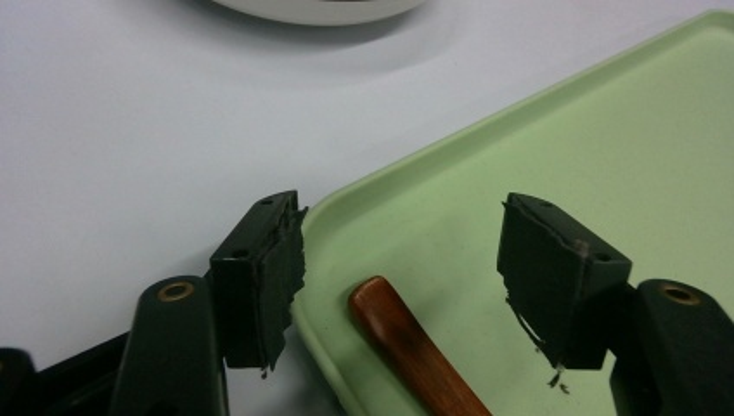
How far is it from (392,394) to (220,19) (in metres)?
0.188

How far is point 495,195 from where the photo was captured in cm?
15.6

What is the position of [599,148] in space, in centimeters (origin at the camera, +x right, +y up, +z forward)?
(11.4, 3.0, 18.4)

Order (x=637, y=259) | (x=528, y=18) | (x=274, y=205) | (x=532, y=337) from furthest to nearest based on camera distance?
(x=528, y=18)
(x=637, y=259)
(x=532, y=337)
(x=274, y=205)

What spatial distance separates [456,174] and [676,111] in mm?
156

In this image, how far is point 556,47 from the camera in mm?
232

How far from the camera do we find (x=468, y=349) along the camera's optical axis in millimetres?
119

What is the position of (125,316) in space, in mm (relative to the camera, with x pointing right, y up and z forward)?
(-72, -32, 111)

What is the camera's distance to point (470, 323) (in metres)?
0.124

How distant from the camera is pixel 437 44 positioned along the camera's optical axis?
0.211m

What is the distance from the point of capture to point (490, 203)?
15.2cm

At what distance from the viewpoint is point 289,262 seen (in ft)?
0.278

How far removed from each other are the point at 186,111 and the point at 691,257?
22.1 cm

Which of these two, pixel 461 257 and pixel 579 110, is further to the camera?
pixel 579 110

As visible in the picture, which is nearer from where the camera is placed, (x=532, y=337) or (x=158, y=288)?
(x=158, y=288)

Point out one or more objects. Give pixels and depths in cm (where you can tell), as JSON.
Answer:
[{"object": "plate", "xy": [321, 7]}, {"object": "wooden spoon", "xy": [416, 352], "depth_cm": 11.2}]

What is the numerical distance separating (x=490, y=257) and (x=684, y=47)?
24.2 cm

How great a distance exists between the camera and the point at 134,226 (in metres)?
0.126
